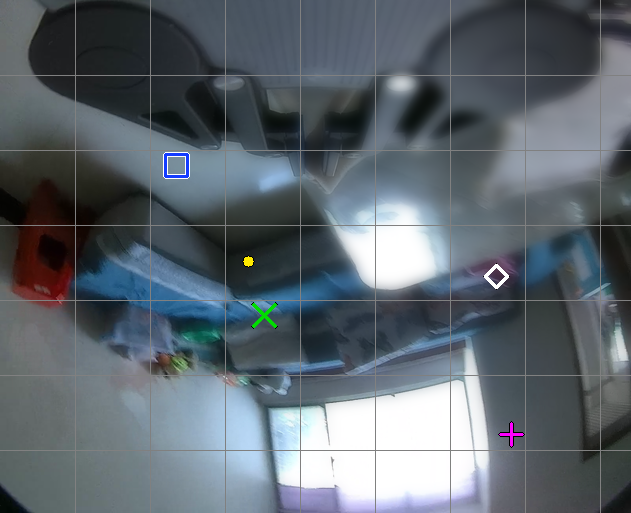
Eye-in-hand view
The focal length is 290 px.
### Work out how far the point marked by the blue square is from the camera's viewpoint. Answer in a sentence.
The range from the camera to the point marked by the blue square is 1.14 meters.

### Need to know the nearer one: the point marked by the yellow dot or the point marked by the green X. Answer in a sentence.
Between the point marked by the yellow dot and the point marked by the green X, the lens is nearest to the point marked by the yellow dot.

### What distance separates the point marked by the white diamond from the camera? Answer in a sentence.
By my estimate, the point marked by the white diamond is 1.49 meters from the camera.

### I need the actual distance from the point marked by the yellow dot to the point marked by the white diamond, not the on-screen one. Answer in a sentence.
The segment joining the point marked by the yellow dot and the point marked by the white diamond has a length of 1.49 meters.

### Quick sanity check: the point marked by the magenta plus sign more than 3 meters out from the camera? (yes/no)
No

